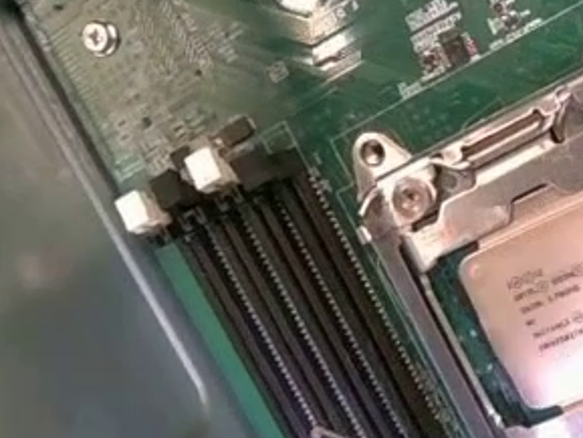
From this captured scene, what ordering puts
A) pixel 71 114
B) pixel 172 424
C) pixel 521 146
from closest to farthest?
1. pixel 521 146
2. pixel 172 424
3. pixel 71 114

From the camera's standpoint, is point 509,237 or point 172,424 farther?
point 172,424

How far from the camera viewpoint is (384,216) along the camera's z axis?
0.583 feet

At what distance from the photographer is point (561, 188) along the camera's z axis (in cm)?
15.6

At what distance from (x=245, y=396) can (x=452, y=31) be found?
0.102 meters

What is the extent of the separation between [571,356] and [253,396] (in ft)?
0.269

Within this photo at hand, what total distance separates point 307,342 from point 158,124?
62mm

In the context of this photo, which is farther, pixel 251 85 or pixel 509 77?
pixel 251 85

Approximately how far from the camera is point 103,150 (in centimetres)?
20.6

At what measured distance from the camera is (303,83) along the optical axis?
7.18 inches

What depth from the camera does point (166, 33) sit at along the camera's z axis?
0.635 feet

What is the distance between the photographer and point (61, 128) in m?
0.203

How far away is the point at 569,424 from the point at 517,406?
1.3 centimetres

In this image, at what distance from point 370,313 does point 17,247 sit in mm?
76

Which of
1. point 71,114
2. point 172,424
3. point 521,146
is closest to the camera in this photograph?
point 521,146

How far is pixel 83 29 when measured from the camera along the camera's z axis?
0.661 feet

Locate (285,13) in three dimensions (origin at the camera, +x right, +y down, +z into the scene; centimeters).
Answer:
(-0.1, -4.4, 18.1)

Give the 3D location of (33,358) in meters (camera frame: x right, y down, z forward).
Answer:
(-0.050, 0.028, 0.164)

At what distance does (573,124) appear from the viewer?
0.516 ft

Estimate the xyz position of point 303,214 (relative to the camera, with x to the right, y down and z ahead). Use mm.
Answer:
(3, -1, 184)

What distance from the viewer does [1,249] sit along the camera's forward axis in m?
0.171

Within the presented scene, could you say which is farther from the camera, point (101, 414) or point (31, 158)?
point (31, 158)

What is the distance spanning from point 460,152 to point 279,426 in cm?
8.3
